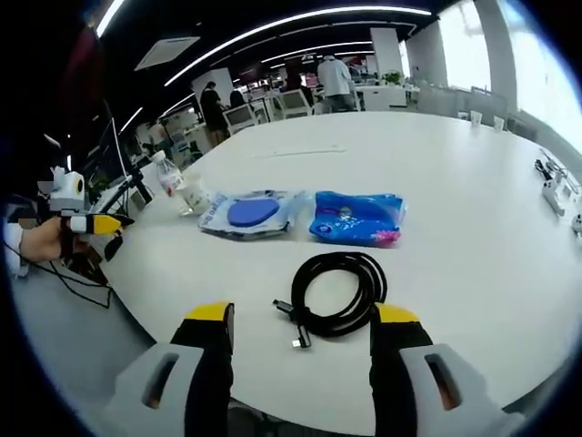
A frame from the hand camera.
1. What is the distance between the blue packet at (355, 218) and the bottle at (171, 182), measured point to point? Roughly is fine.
41cm
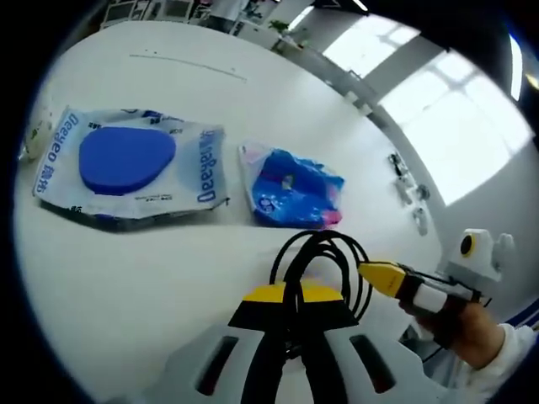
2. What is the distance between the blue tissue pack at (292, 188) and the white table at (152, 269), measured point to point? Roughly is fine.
17cm
